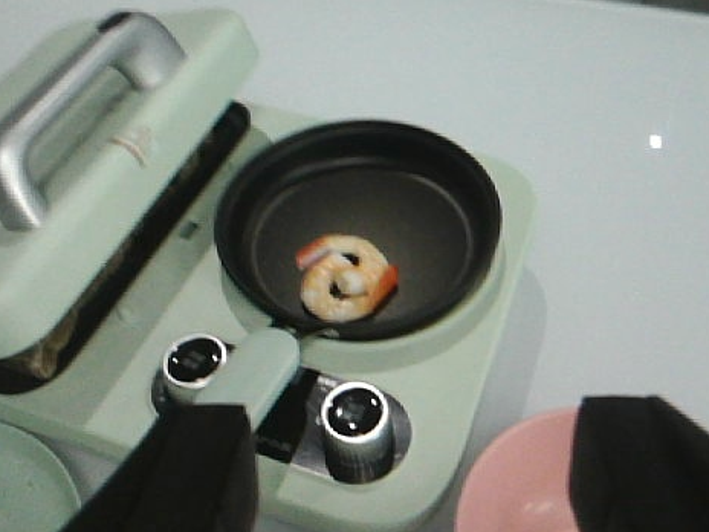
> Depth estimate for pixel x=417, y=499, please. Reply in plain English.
Measured from the camera, pixel x=417, y=499 is 341 mm away.
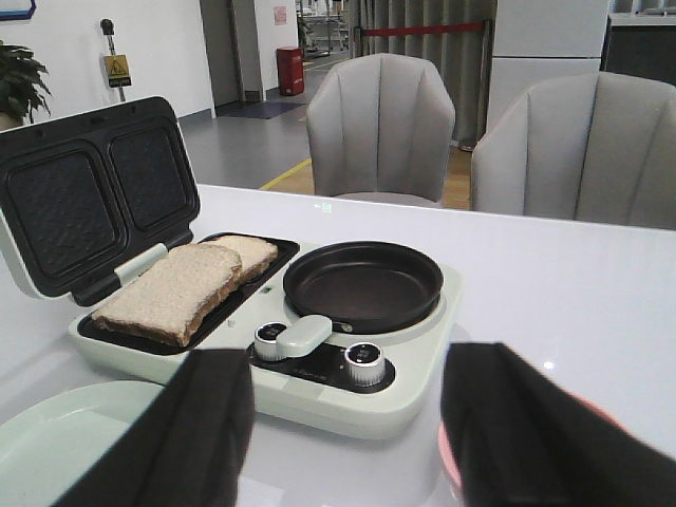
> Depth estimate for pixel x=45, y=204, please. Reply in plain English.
Measured from the camera, pixel x=45, y=204 is 507 mm away.
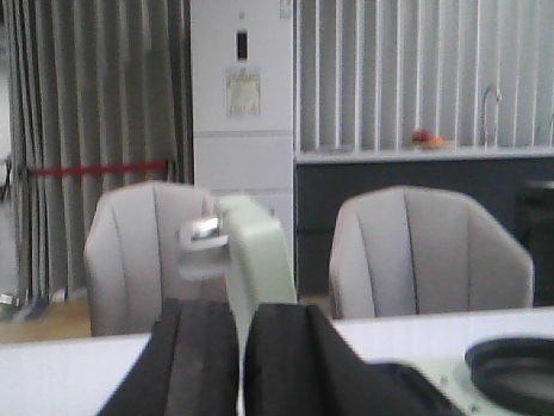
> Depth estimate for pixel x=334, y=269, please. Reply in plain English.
Measured from the camera, pixel x=334, y=269 is 1329 mm away.
